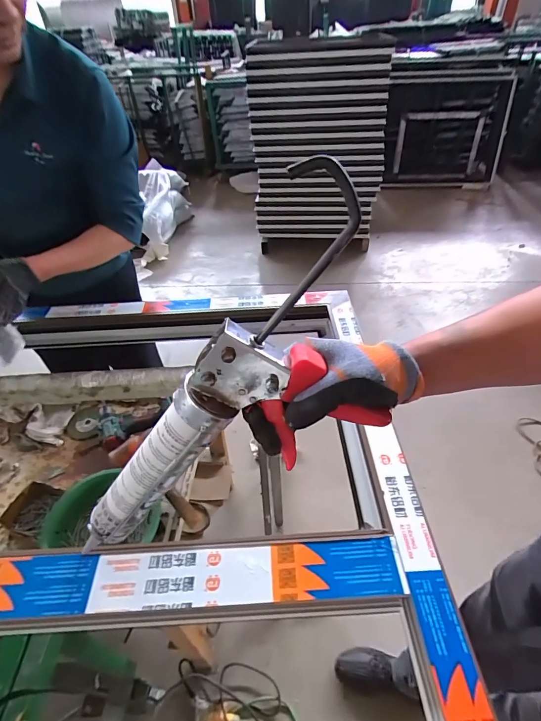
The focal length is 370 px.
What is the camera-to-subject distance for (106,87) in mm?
690

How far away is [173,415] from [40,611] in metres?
0.328

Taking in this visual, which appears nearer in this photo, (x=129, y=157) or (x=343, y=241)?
(x=343, y=241)

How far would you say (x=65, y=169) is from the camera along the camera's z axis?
72.8cm

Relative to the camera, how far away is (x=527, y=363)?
356mm

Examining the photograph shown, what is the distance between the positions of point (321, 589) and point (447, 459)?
4.429 ft

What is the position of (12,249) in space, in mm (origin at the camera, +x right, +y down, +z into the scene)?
(-625, -268, 892)

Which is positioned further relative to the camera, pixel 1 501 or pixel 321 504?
pixel 321 504

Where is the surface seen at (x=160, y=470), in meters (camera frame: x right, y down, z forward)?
(-0.101, 0.101, 0.339)

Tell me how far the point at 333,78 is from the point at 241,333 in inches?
108.83

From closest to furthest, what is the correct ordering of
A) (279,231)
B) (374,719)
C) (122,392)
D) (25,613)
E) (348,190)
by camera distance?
1. (348,190)
2. (25,613)
3. (122,392)
4. (374,719)
5. (279,231)

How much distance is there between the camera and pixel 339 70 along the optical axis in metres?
2.263

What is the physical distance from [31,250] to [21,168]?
0.742 feet

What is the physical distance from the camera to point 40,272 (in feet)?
2.390

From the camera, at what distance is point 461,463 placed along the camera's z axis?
1.567 meters

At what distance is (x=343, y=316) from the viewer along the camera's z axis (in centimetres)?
82.1

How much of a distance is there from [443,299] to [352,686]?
2169 millimetres

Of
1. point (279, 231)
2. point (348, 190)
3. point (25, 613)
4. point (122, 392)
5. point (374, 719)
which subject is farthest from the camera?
point (279, 231)

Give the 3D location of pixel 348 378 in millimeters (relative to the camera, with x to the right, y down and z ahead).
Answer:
(60, 14, 284)

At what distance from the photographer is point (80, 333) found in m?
0.875

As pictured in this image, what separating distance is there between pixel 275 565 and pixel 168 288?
7.768 ft

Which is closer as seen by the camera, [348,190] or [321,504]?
[348,190]

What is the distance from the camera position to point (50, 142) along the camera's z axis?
0.695 m
